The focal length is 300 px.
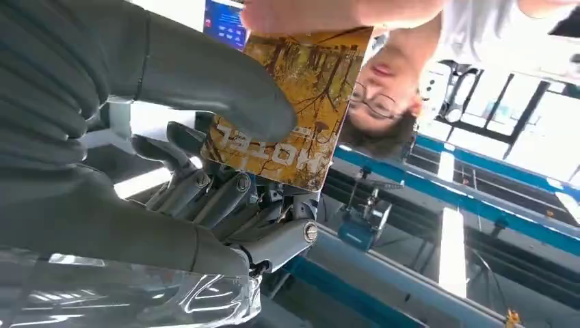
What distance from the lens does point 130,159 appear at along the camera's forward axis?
10.198ft

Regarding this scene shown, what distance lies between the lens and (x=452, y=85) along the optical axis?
1.791 m

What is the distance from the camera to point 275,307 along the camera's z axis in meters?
2.015

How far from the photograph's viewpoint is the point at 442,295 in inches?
83.03

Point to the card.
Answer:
(314, 96)

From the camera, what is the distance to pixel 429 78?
1701 millimetres

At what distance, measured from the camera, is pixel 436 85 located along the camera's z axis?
170.7 cm
